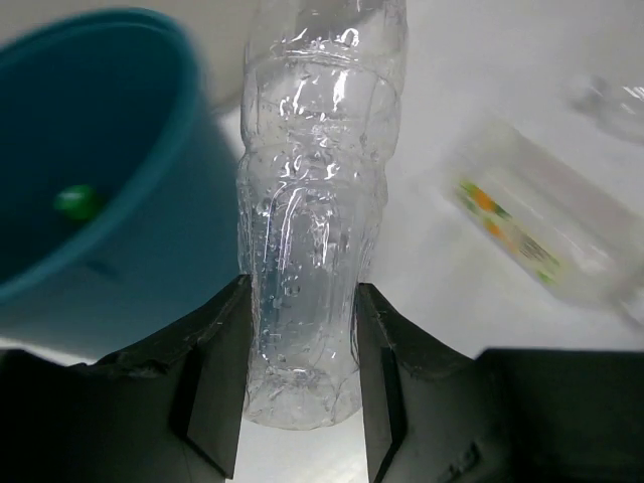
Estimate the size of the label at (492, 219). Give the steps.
Physical size ~ 13.9 cm
Edge pixels: (457, 187), (558, 279)
Size in pixels = sqrt((558 - 457)**2 + (279 - 187)**2) = 137 px
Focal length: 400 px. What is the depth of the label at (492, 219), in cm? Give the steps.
Depth = focal length * physical size / size in pixels = 400 * 13.9 / 137 = 40.6 cm
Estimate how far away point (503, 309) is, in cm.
38.5
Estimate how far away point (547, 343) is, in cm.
36.2
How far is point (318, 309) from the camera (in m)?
0.183
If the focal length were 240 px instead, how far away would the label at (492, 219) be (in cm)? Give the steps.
Depth = focal length * physical size / size in pixels = 240 * 13.9 / 137 = 24.4 cm
